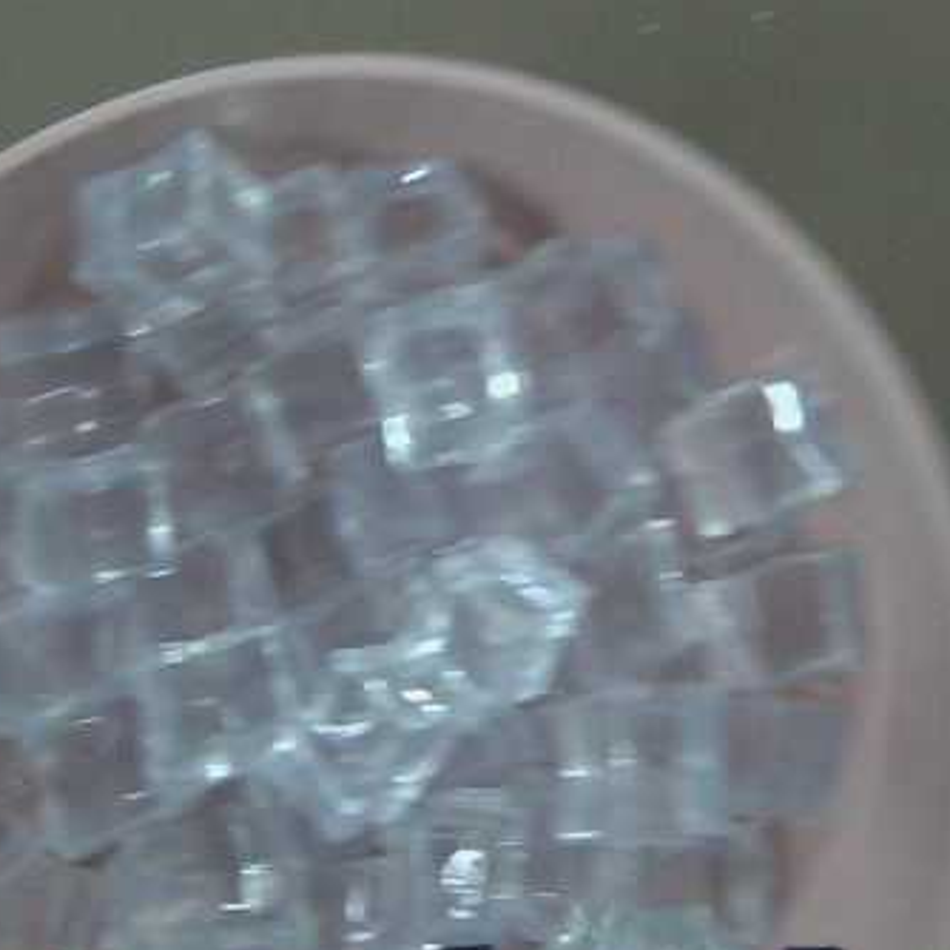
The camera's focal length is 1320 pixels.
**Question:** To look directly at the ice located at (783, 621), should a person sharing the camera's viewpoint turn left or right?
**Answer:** right

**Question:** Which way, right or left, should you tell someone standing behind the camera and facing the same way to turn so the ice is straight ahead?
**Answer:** right

